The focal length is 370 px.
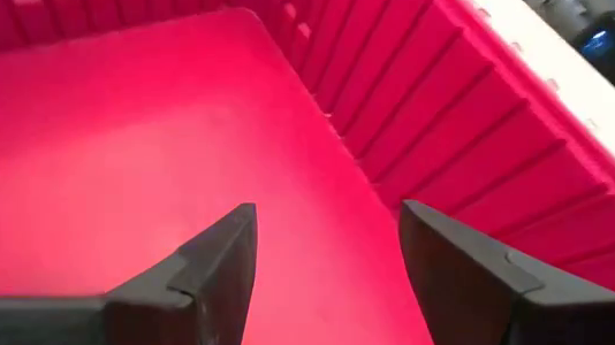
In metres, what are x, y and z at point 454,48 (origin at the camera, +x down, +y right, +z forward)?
(-0.086, 0.102, 0.264)

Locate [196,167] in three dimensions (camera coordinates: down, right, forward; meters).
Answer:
(-0.005, -0.109, 0.363)

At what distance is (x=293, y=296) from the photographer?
0.33m

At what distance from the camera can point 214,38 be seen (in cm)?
44.3

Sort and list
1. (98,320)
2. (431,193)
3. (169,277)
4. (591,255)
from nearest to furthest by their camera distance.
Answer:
(98,320)
(169,277)
(591,255)
(431,193)

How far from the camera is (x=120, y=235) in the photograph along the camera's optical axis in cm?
31.6

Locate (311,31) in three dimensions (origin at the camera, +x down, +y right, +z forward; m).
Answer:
(-0.148, 0.004, 0.391)

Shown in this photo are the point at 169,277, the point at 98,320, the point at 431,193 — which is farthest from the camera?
the point at 431,193

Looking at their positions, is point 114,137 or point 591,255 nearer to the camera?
point 591,255

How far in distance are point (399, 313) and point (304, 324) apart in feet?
0.29

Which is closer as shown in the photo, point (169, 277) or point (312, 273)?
point (169, 277)

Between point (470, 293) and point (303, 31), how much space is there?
1.237ft

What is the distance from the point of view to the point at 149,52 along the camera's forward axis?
40.9 centimetres

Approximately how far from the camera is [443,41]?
26.8 cm

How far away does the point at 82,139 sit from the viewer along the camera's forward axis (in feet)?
1.13

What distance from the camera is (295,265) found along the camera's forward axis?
345mm

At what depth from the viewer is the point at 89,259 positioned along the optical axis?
0.30 meters

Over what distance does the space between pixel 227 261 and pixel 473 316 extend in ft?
0.16

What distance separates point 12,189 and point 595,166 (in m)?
0.43

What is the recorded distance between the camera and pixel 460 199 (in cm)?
31.0

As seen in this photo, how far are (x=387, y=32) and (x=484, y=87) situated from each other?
94 millimetres

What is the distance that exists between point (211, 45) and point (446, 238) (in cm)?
41.7

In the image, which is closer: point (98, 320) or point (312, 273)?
point (98, 320)
